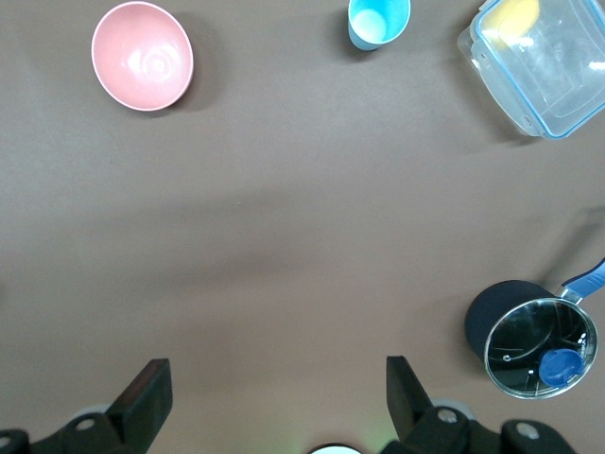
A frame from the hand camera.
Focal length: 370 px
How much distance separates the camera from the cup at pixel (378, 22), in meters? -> Around 0.513 meters.
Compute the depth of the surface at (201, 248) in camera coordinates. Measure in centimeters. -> It's 59.3 centimeters away.
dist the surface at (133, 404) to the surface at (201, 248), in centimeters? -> Somewhere around 49.1 centimeters.
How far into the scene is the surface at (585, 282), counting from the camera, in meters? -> The depth is 0.522 meters.
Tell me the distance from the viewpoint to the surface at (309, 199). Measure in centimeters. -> The depth is 57.4 centimeters.
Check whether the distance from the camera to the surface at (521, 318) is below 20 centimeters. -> No
